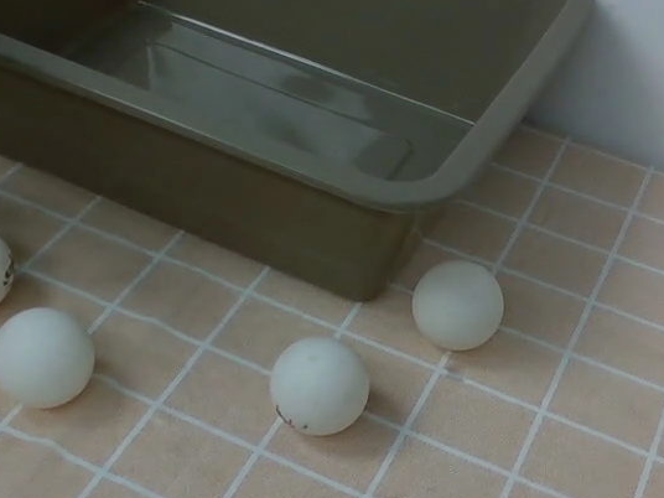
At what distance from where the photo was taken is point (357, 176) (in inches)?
17.49

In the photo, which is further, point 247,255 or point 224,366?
point 247,255

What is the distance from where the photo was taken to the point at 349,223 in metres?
0.467

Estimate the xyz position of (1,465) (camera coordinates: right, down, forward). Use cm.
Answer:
(-12.8, 8.4, 43.1)

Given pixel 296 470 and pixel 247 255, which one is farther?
pixel 247 255

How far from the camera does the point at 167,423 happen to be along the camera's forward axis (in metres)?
0.454

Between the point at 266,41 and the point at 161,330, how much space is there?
240 mm

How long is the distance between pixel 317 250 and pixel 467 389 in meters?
0.089

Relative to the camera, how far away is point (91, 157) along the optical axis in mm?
530

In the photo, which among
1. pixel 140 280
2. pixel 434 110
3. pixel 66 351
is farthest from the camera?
pixel 434 110

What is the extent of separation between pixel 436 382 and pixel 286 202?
101 mm

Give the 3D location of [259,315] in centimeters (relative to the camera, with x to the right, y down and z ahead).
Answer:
(-3.3, 3.0, 50.6)

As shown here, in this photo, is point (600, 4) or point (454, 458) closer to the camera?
point (454, 458)

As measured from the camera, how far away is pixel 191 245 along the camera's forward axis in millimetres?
537

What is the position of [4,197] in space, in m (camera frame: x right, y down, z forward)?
(-0.160, -0.025, 0.551)

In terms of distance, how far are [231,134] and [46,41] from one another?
0.229m

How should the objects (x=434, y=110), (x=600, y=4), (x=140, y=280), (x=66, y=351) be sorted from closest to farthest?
(x=66, y=351)
(x=140, y=280)
(x=600, y=4)
(x=434, y=110)

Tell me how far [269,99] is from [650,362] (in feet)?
0.839

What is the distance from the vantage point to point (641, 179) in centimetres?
61.4

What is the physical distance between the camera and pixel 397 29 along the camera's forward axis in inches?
24.77

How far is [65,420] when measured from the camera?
0.450 meters

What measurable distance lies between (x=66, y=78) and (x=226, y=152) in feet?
0.242

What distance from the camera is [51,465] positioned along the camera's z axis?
1.422ft
